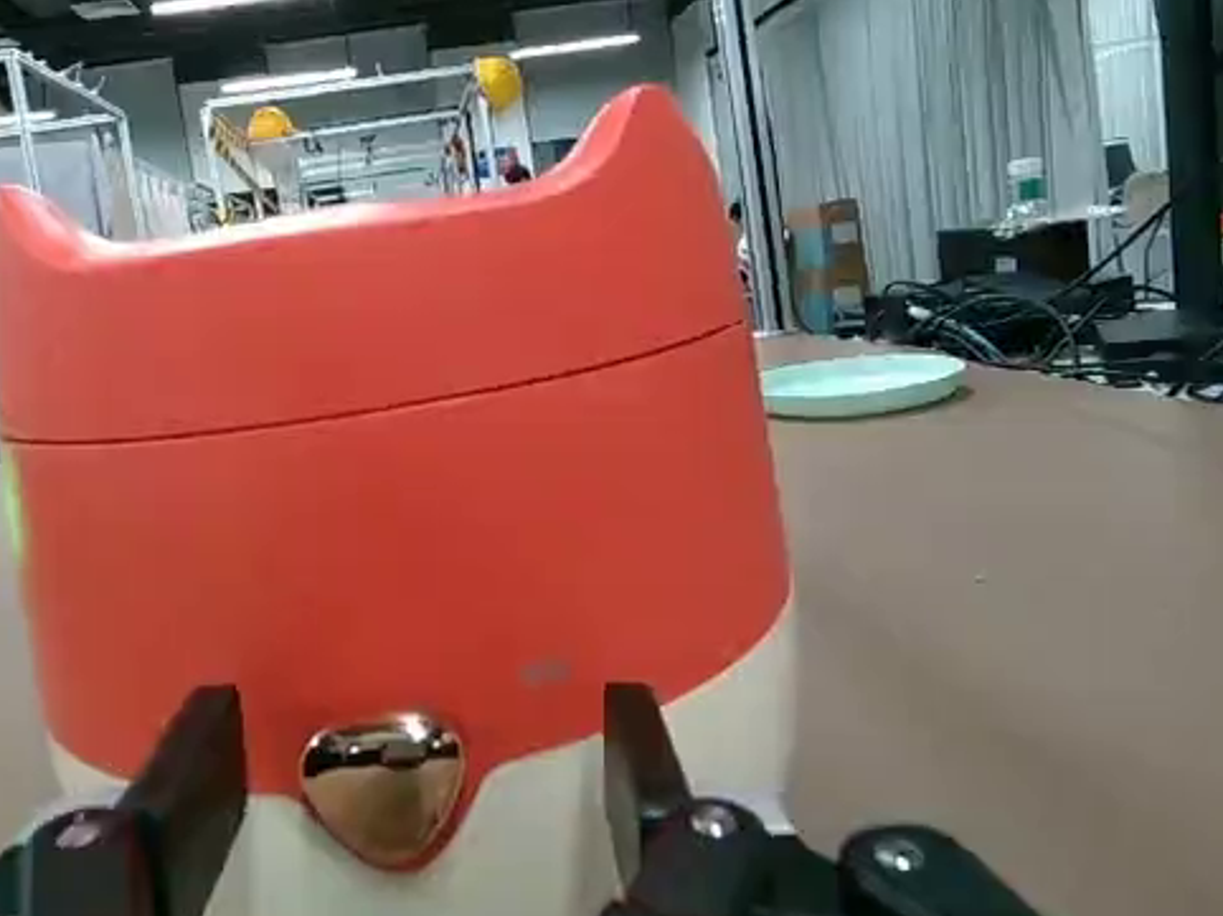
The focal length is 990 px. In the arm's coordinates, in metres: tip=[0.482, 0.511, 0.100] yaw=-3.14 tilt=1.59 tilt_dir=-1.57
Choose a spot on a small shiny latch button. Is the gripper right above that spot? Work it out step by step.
Small shiny latch button: pixel (384, 782)
Where the gripper would land: (429, 713)
Gap right in the picture ≈ -0.009 m
Gap up in the picture ≈ -0.002 m
Picture right, in the arm's axes = (cos(yaw), sin(yaw)) = (cos(-3.14), sin(-3.14)) = (-1.000, -0.002)
Picture up, in the arm's axes = (-sin(yaw), cos(yaw)) = (0.002, -1.000)
Move = gap right × picture right + gap up × picture up = -0.009 × (-1.000, -0.002) + (-0.002) × (0.002, -1.000) = (0.009, 0.002) m
New position = tip + move = (0.482, 0.511) + (0.009, 0.002) = (0.491, 0.513) m
Length of the move = √(0.009² + 0.002²) = 0.009 m
Lined up (within 0.02 m)? 0.009 < 0.02, so yes
